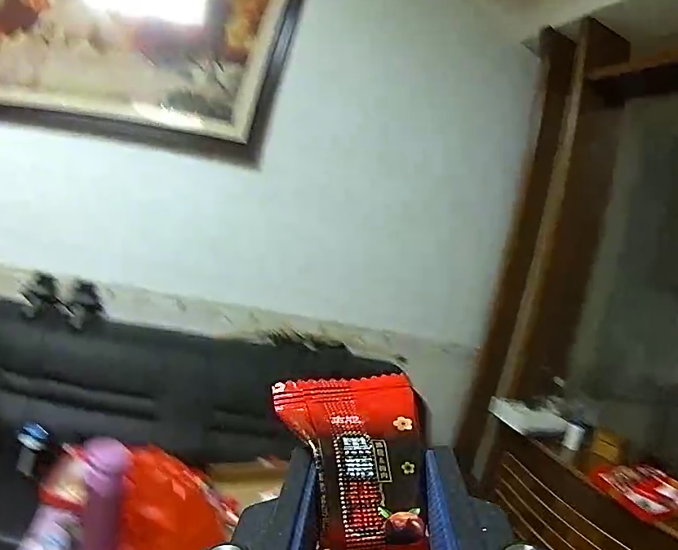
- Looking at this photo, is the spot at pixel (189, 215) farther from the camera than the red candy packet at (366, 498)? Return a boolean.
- true
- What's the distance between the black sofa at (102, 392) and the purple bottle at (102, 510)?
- roughly 1.19m
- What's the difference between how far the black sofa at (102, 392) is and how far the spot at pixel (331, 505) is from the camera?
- roughly 1.53m
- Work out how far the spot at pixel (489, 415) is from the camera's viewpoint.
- roughly 2.01m
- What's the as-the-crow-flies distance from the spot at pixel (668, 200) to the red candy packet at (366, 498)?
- roughly 1.80m
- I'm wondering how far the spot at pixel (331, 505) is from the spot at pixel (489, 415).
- roughly 2.08m
